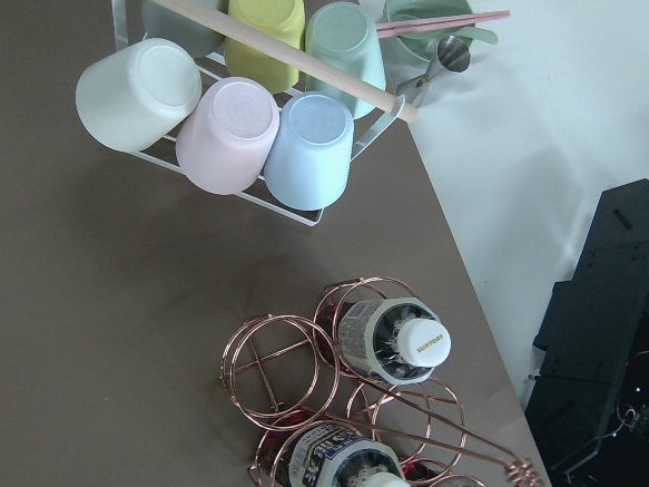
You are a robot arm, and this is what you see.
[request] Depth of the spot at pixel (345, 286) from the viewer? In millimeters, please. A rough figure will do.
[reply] Looks like 541 mm.
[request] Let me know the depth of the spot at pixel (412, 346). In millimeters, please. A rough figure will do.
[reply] Somewhere near 326 mm.
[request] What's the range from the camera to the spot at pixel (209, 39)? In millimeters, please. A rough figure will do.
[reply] The depth is 422 mm.
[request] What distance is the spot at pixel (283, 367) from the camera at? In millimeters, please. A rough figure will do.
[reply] Estimated at 512 mm.
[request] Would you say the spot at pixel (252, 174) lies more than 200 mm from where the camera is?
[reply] Yep.
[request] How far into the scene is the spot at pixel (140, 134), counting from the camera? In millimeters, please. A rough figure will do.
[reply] Somewhere near 395 mm.
